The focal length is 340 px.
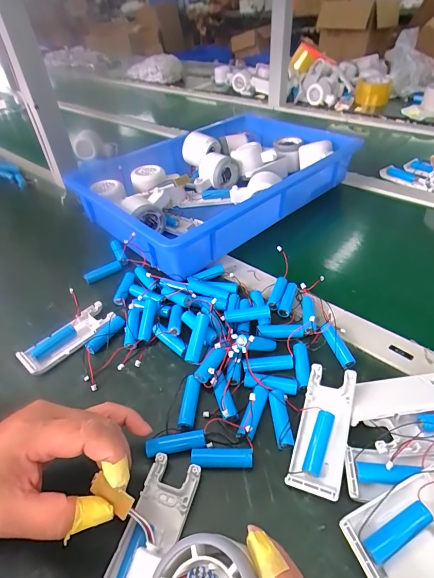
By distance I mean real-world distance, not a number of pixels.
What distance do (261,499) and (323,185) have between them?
46.8 cm

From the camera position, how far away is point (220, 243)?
442mm

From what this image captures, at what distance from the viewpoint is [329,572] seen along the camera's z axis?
22.9cm

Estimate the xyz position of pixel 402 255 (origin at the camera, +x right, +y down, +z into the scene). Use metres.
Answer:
(0.350, -0.063, 0.637)

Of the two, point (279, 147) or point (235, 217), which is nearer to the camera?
point (235, 217)

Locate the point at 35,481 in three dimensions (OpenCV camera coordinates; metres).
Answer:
(-0.113, 0.120, 0.211)

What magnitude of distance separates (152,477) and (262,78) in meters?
1.240

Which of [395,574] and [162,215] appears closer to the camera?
[395,574]

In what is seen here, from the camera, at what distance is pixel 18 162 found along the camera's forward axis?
0.768 m

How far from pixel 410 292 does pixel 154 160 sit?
0.540 m

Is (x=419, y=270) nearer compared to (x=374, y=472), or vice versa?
(x=374, y=472)

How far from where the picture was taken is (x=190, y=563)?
176mm

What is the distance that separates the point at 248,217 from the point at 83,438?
1.071 ft

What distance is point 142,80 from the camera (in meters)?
1.279

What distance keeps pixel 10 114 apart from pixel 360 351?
4.861 feet

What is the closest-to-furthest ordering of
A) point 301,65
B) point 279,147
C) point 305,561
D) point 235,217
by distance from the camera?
point 305,561 → point 235,217 → point 279,147 → point 301,65

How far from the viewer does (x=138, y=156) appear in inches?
22.77

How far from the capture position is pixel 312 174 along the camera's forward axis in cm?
49.9

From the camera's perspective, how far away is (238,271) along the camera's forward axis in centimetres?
45.7

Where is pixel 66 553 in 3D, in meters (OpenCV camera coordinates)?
(-0.110, 0.193, 0.247)

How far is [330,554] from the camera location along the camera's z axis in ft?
0.771

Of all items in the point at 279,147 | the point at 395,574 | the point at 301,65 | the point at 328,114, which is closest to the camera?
the point at 395,574

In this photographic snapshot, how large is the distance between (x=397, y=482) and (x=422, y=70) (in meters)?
1.090
